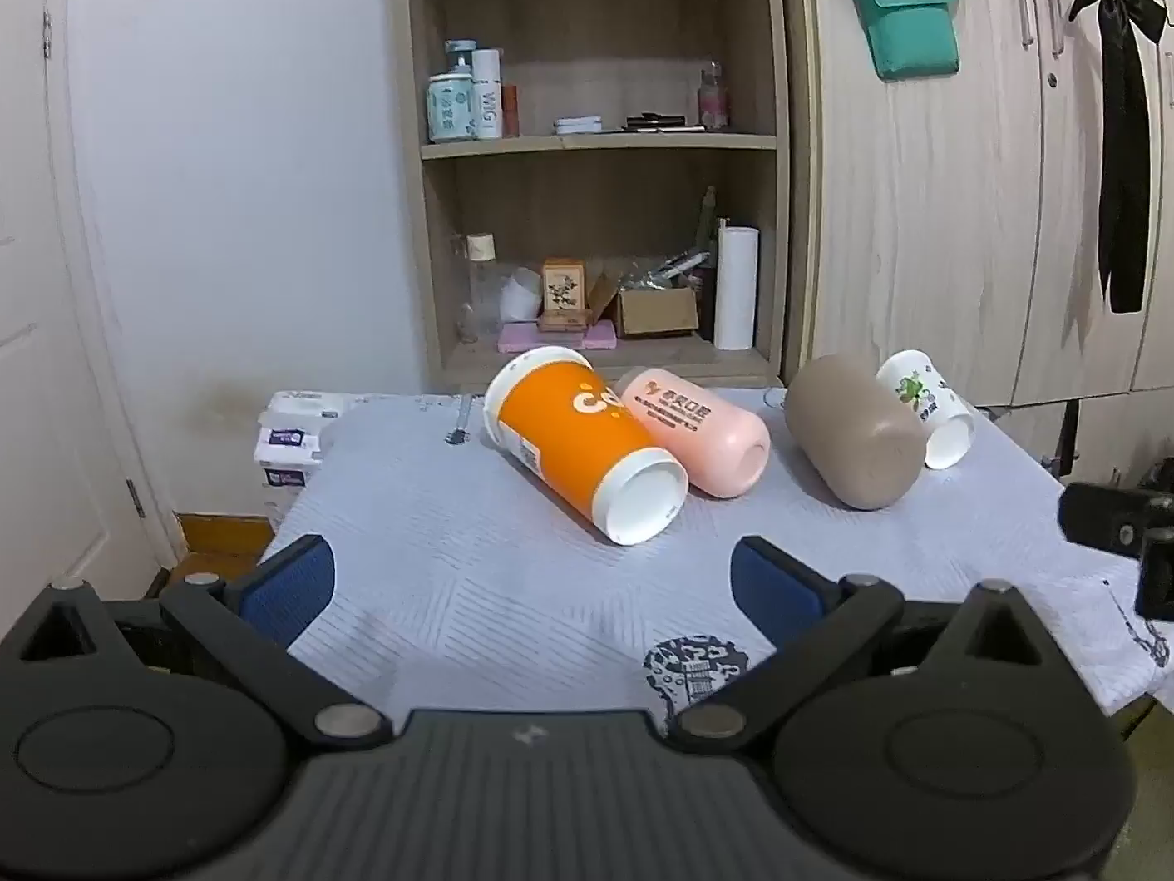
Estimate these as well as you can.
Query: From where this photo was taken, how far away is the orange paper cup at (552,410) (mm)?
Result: ~392 mm.
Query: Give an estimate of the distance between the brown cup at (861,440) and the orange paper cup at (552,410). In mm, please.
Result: ~198 mm.
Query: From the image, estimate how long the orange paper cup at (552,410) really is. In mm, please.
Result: ~152 mm.
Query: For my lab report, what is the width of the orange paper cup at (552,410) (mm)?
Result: ~68 mm.
